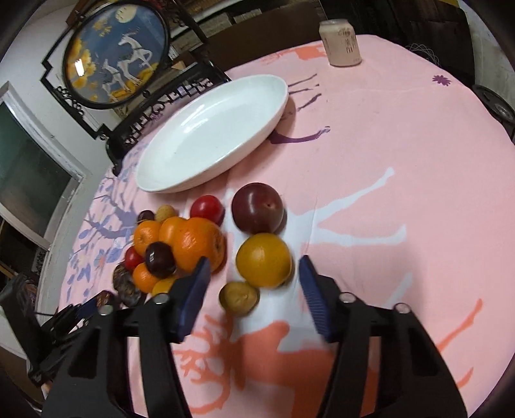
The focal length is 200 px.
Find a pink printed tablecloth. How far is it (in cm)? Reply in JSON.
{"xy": [402, 160], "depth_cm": 13.1}
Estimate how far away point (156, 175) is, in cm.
27.2
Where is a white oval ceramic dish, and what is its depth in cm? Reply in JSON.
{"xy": [212, 135], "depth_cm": 27.5}
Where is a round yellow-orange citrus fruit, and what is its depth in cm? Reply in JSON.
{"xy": [263, 259], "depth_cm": 11.4}
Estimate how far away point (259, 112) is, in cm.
25.4
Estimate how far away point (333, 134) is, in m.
0.182
